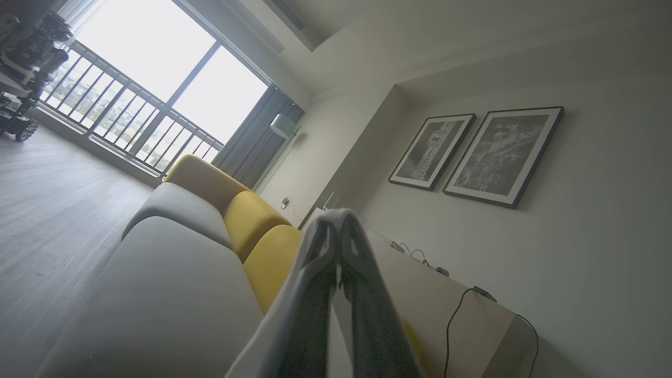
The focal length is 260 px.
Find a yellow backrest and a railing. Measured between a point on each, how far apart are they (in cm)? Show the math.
Yellow backrest: pixel (269, 263), depth ~ 137.4 cm
Railing: pixel (122, 116), depth ~ 301.0 cm
Difference across the image ~ 260.7 cm
Depth difference = 301.0 - 137.4 = 163.6 cm
Total distance = sqrt(difference across the image**2 + depth difference**2) = sqrt(260.7**2 + 163.6**2) = 307.8 cm
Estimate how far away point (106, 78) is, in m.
2.864
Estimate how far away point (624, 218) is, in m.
0.903
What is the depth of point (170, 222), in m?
1.331
